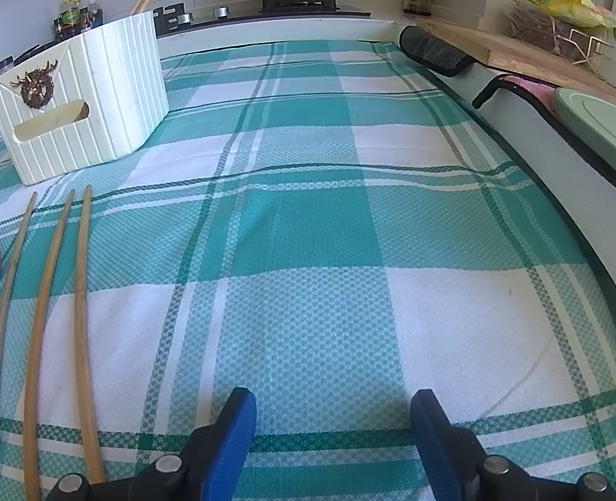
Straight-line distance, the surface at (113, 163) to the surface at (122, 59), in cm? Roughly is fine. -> roughly 9 centimetres
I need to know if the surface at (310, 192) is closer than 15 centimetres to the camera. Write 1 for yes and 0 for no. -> 0
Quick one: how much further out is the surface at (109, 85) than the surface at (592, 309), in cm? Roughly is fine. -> roughly 10 centimetres
